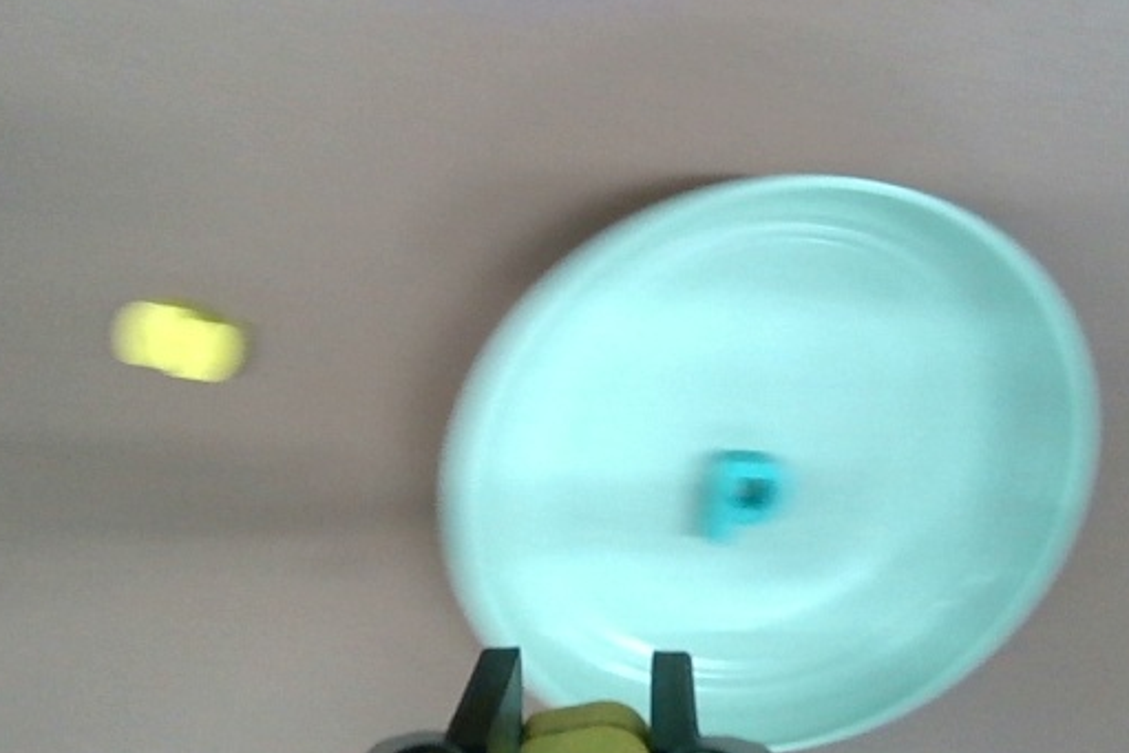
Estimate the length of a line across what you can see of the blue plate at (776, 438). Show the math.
Actual size ≈ 20.6 cm
Edge pixels: (463, 393), (1080, 515)
Size in the image = √((1080 - 463)² + (515 - 393)²) = 629 px
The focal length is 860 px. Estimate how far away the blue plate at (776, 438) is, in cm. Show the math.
Distance from the camera = focal length · actual size / size in the image = 860 · 20.6 / 629 = 28.2 cm
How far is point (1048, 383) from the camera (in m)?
0.272
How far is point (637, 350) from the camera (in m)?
0.257
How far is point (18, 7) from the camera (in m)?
0.208
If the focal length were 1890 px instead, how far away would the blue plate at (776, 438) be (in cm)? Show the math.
Distance from the camera = focal length · actual size / size in the image = 1890 · 20.6 / 629 = 61.9 cm
